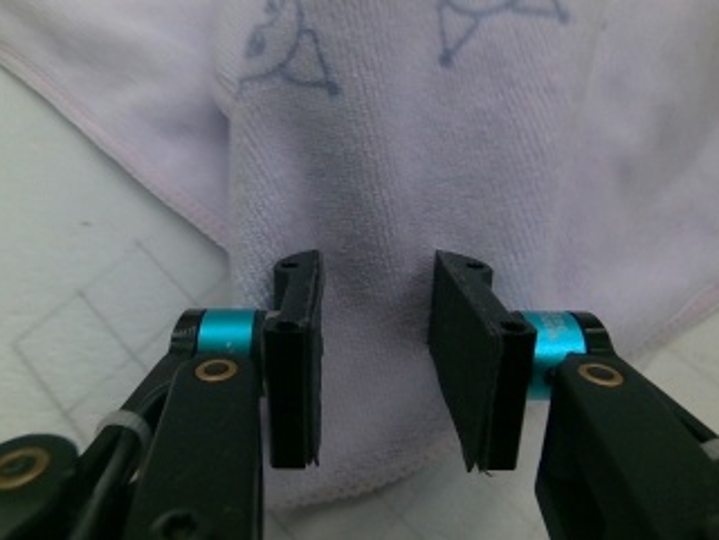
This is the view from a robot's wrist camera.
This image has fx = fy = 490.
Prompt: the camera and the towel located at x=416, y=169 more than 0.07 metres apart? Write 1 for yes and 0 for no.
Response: 1

